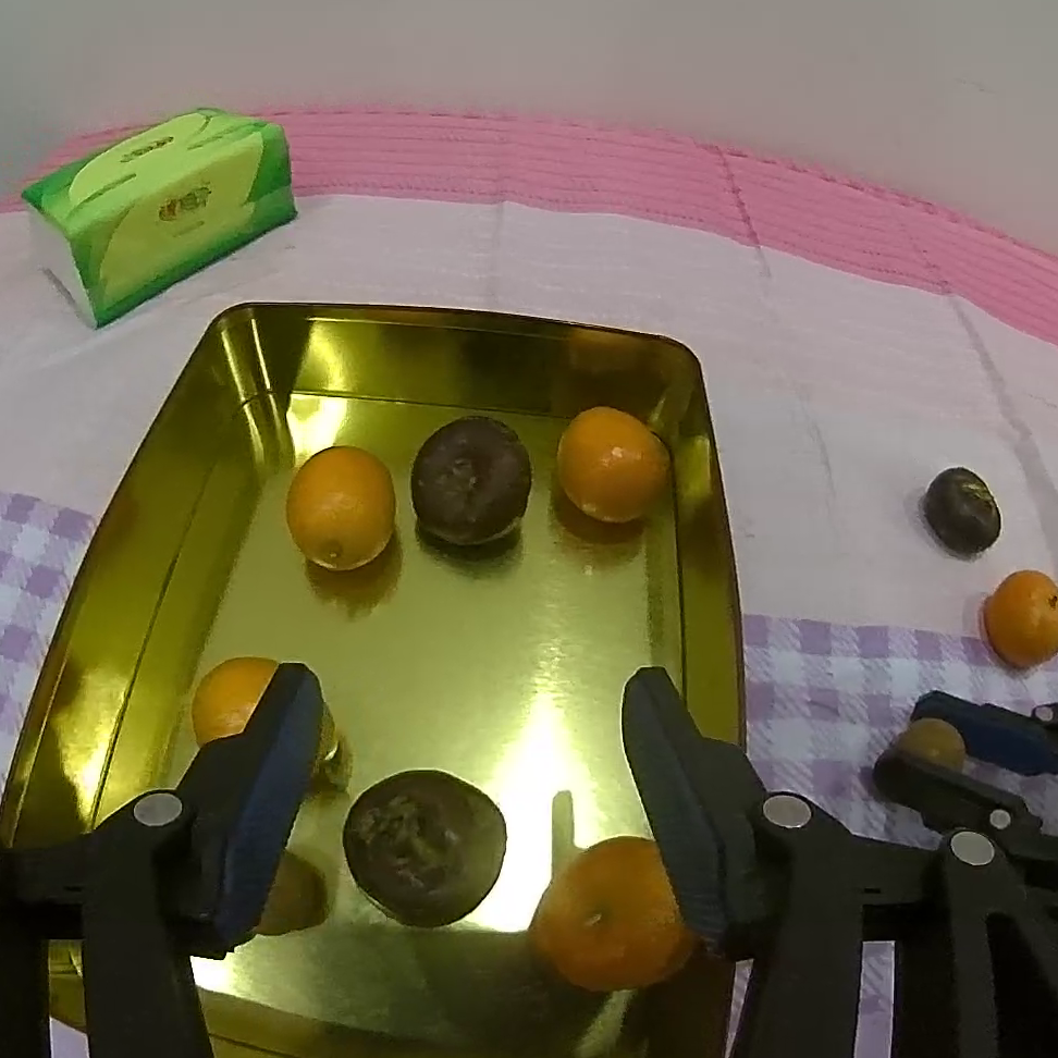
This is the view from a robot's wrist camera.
Suppose the picture is reflected across a vertical line. Would the orange located at (614, 467) then sit to the left or right of the dark fruit located at (426, 840)?
left
Would pushing the orange located at (614, 467) to the left, as seen from the camera, move it toward the dark fruit located at (426, 840)?
yes
